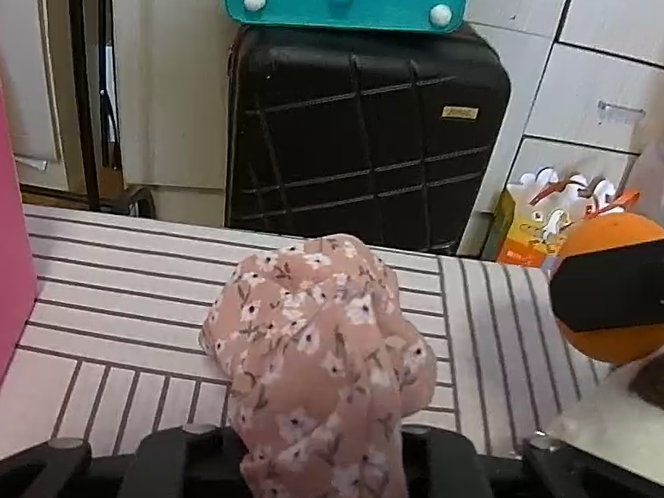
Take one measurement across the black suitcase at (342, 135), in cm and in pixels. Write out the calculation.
Actual size ≈ 34.6 cm
Opposite edges: (229, 133), (495, 140)
Size in the image = √((495 - 229)² + (140 - 133)²) = 266 px
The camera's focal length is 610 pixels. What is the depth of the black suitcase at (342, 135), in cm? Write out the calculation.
Depth = focal length × actual size / size in the image = 610 × 34.6 / 266 = 79.3 cm
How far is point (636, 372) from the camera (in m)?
0.143
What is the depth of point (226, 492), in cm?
9.7
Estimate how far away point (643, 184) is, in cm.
100.8
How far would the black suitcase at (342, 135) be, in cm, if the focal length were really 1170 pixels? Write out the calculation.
Depth = focal length × actual size / size in the image = 1170 × 34.6 / 266 = 152.2 cm
